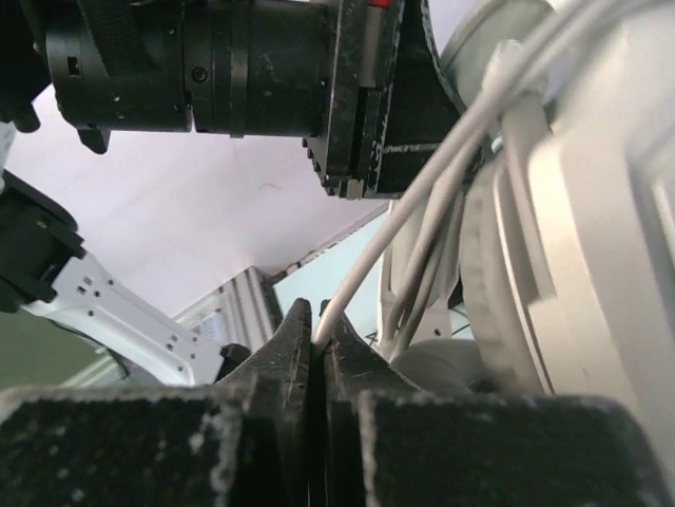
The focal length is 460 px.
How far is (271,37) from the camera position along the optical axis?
0.569ft

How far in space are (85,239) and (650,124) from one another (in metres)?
0.766

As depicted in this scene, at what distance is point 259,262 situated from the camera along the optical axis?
0.845 metres

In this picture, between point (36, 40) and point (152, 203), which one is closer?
point (36, 40)

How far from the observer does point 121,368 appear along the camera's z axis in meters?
0.815

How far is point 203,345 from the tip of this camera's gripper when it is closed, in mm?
381

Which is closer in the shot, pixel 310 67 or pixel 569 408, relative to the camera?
pixel 569 408

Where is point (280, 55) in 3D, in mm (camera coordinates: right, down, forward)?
(-22, -77, 174)

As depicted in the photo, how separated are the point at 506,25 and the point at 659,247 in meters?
0.120

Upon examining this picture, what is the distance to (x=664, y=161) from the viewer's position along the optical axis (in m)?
0.094

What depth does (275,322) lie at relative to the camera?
72.9 centimetres

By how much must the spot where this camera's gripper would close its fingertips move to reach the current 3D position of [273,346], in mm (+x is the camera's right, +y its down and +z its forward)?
(-7, 3, -48)

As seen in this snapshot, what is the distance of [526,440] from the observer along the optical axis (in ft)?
0.106

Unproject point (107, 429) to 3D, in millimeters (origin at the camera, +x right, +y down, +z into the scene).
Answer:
(-17, 13, 32)

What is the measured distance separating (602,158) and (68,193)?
0.724m

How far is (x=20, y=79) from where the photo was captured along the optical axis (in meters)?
0.174

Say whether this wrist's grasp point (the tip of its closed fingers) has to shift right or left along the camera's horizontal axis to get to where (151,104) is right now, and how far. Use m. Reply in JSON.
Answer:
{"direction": "left", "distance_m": 0.065}

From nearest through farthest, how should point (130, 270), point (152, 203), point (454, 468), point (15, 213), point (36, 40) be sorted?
point (454, 468)
point (36, 40)
point (15, 213)
point (152, 203)
point (130, 270)

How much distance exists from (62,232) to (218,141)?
0.336m

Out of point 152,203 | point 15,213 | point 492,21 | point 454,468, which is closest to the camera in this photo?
point 454,468

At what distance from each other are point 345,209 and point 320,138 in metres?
0.643

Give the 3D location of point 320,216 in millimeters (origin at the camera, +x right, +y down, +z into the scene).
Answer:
(-33, -68, 826)

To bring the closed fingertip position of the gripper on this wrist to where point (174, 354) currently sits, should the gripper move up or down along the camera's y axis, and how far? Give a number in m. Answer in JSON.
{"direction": "down", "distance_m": 0.086}

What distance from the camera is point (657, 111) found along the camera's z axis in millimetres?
96

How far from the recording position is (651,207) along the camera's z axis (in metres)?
0.092

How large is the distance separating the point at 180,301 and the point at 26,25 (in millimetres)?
716

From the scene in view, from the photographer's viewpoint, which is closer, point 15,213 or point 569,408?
point 569,408
